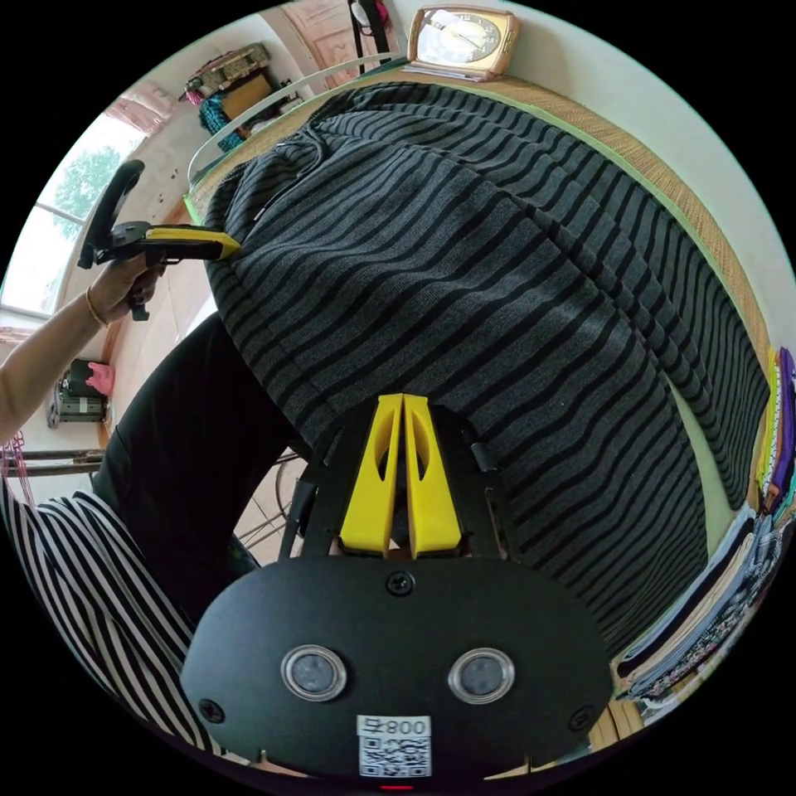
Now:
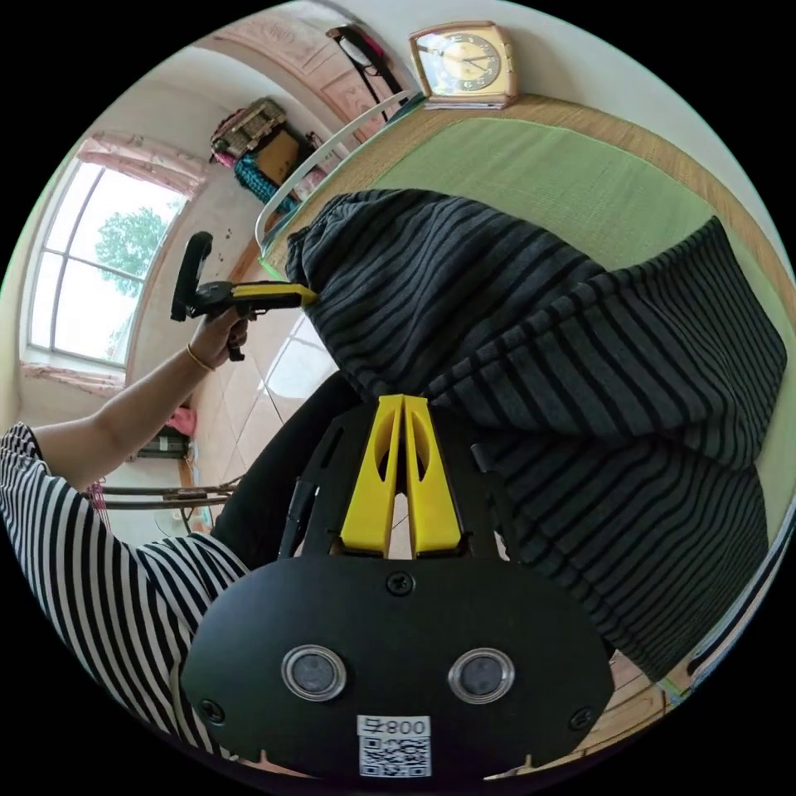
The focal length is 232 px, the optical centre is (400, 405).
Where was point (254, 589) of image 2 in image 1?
on the gripper
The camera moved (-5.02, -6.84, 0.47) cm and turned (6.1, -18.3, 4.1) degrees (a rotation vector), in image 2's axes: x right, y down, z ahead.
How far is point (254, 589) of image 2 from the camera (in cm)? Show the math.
In image 1: it moves with the camera, so can't triangulate
Depth ≈ 3.9 cm
